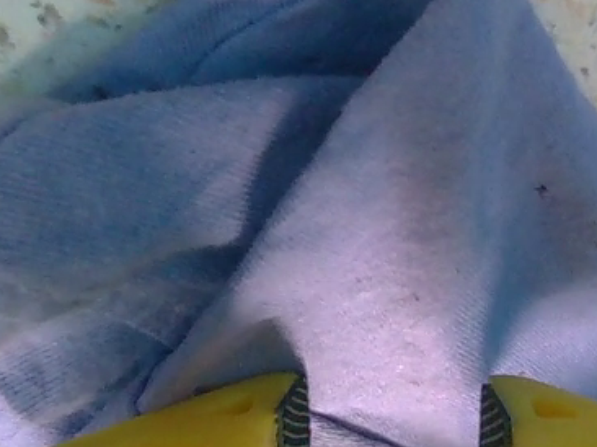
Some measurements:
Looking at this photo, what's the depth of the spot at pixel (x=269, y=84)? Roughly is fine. Around 7 cm.
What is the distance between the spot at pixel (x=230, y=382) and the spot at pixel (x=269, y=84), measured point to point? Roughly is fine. Around 4 cm.
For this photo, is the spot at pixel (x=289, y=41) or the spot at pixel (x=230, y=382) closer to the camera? The spot at pixel (x=289, y=41).
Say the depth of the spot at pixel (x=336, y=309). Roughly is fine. Around 8 cm.
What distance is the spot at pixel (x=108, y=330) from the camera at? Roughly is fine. Around 8 cm.
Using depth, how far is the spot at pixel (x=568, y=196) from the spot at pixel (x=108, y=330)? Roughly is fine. Around 6 cm.
